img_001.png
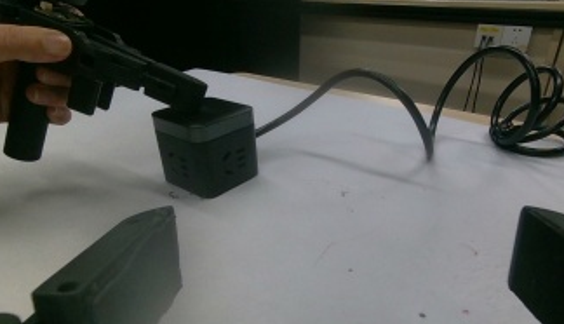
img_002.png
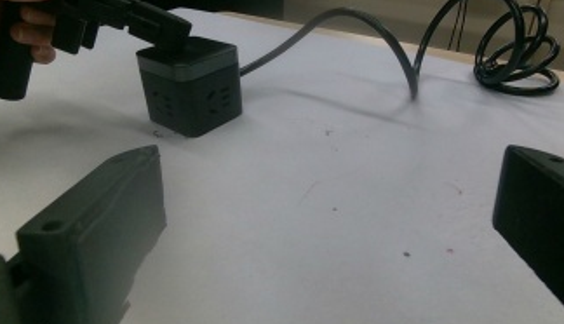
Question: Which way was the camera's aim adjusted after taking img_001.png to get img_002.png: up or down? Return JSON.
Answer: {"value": "down"}

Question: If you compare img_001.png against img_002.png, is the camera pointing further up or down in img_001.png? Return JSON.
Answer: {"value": "up"}

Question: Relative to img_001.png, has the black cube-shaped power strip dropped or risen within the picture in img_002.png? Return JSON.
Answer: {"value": "risen"}

